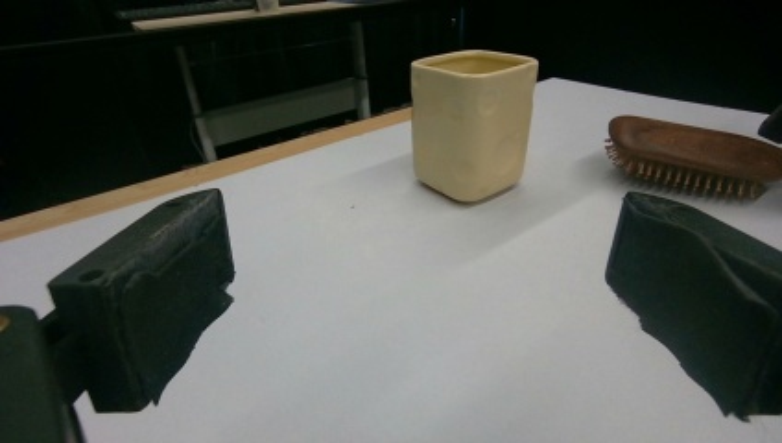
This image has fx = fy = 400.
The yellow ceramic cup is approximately 9.7 centimetres in width.
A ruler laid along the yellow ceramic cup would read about 13.8 centimetres.
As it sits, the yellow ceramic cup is 11.0 centimetres tall.
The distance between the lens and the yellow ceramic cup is 29.7 centimetres.
